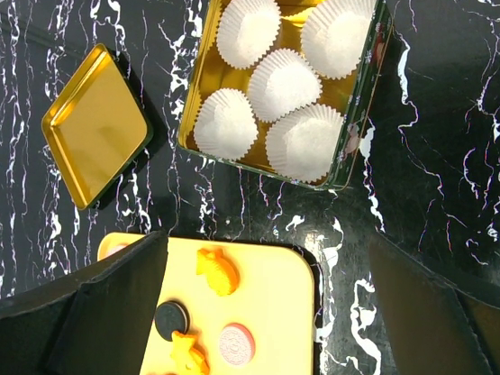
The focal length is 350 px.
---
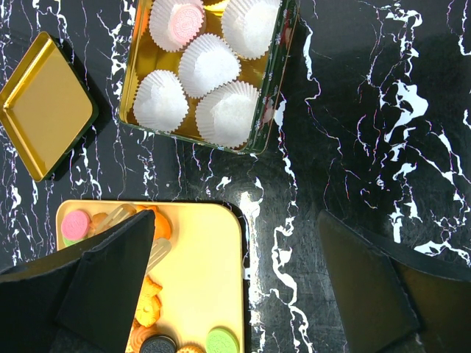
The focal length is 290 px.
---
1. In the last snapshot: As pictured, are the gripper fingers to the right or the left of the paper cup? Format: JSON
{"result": "right"}
